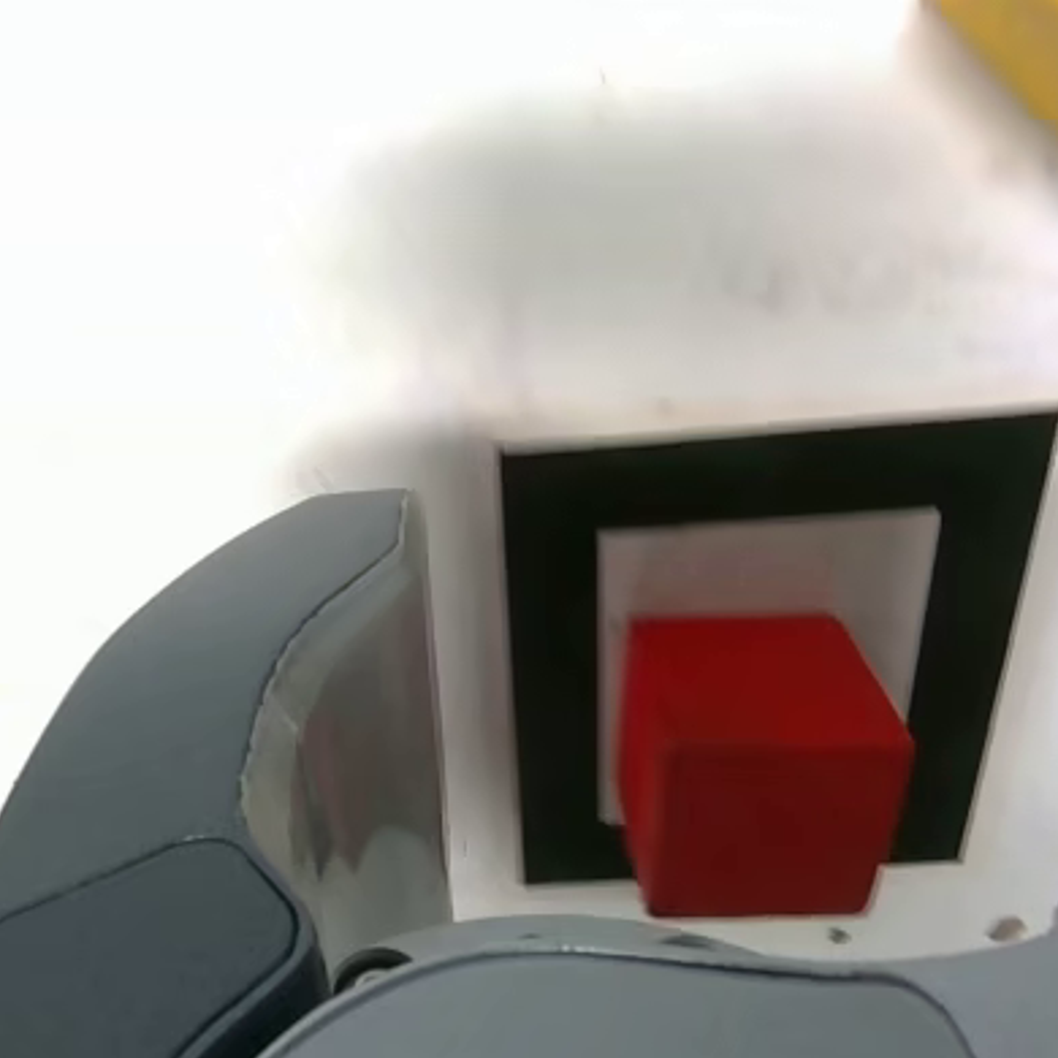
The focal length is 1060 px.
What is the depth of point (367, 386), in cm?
18.1
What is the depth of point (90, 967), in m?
0.068
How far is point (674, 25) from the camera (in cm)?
15.3
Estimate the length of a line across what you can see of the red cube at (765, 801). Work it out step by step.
True span ≈ 5.5 cm
Endpoints: (765, 614), (765, 915)
Span in pixels = 915 − 614 = 301 px
